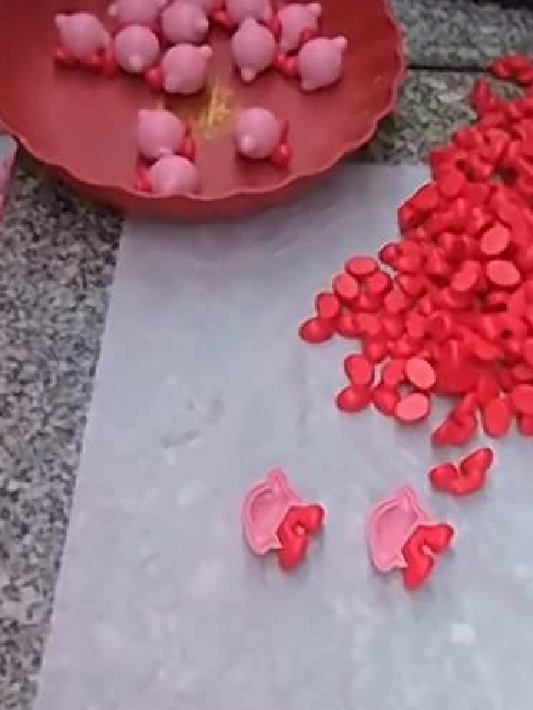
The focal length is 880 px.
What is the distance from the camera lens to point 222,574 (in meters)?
0.380

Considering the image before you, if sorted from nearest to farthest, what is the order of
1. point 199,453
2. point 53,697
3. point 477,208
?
point 53,697 < point 199,453 < point 477,208

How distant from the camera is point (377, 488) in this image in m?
0.409

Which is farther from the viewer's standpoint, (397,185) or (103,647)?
(397,185)

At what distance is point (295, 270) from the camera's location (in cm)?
47.9

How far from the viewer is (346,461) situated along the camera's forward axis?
416 mm

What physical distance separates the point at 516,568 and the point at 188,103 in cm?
33.7

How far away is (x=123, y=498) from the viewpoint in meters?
0.402

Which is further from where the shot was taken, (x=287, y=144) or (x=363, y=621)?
(x=287, y=144)

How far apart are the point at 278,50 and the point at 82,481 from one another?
312 mm

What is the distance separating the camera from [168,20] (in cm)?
55.8

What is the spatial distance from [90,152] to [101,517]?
0.779 ft

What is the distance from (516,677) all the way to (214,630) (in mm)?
124

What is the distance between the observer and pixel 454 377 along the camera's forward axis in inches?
16.75

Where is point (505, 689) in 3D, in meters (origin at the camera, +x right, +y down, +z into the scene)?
(0.096, 0.134, 0.361)

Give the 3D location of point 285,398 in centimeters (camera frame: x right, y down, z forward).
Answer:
(0.9, 2.1, 43.2)

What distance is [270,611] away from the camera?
0.374 metres

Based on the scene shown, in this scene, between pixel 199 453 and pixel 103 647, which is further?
pixel 199 453

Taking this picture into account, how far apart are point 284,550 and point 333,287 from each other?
0.487 ft

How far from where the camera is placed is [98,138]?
53.7 cm

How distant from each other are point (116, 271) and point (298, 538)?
0.183m

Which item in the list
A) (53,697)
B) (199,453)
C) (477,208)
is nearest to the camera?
(53,697)

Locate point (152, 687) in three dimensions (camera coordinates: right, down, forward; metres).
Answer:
(-0.046, 0.133, 0.354)
